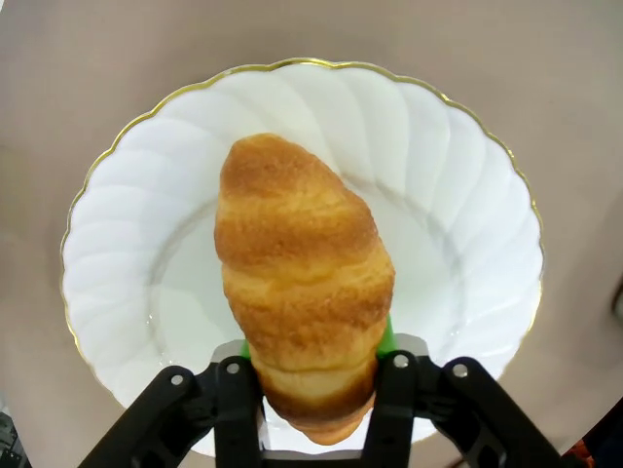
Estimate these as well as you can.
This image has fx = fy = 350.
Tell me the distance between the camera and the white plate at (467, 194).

roughly 0.123 meters

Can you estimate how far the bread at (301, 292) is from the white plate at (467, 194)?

roughly 0.075 meters

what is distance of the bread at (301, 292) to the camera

roughly 0.092 meters

